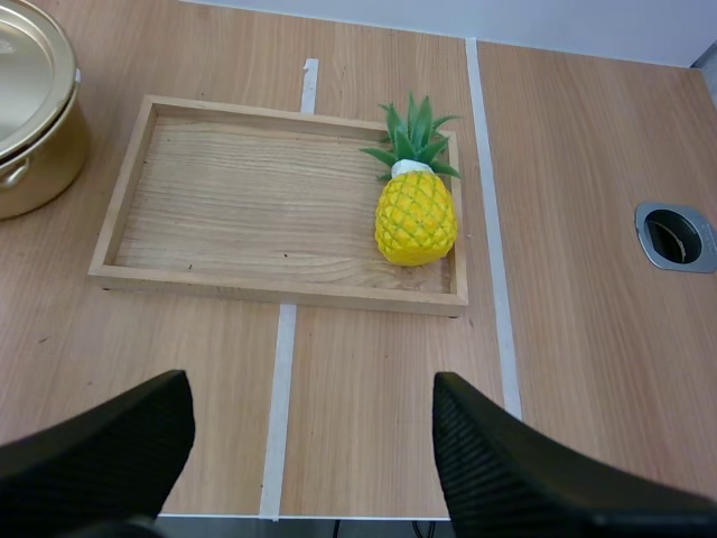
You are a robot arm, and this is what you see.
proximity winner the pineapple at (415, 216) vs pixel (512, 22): The pineapple at (415, 216)
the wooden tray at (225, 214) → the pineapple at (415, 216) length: 146 mm
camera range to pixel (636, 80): 466 mm
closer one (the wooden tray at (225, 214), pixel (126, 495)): Pixel (126, 495)
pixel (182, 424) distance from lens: 111 mm
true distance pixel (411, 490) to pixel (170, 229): 249 mm
